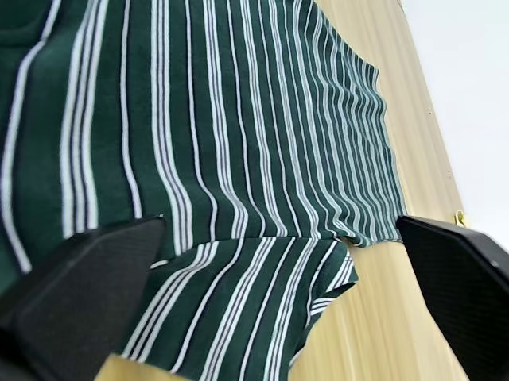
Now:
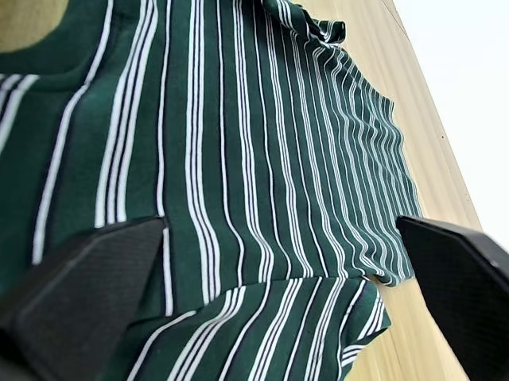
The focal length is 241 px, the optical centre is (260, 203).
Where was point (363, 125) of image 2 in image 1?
[344, 92]
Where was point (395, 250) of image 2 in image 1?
[369, 215]
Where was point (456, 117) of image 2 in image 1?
[444, 91]
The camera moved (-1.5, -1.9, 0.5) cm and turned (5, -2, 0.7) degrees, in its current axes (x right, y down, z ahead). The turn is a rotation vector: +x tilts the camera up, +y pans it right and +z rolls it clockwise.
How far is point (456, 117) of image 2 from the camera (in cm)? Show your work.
In image 1: (444, 91)
Lens distortion: small
With the camera's turn undone = (444, 91) rotated by (-5, 2, -0.7) degrees = (449, 111)
Disparity in x = 449 - 456 = -7 px, too small to triangulate
Estimated depth ~ 67.0 cm
